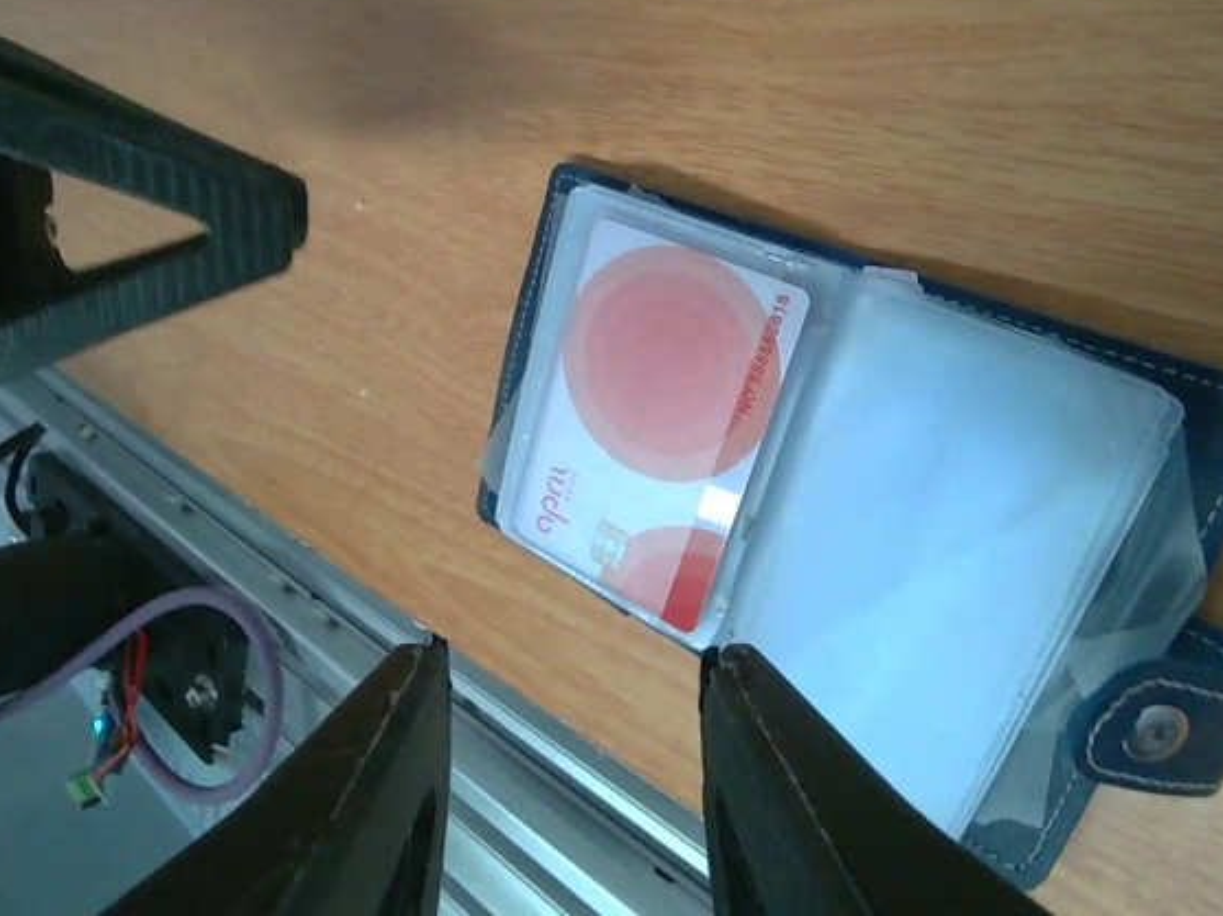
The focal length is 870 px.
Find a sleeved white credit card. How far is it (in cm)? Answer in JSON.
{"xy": [679, 334], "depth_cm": 19.2}
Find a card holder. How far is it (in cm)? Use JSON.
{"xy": [1169, 728], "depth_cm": 12.2}
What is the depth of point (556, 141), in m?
0.23
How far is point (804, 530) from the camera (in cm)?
18.0
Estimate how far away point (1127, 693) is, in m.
0.12
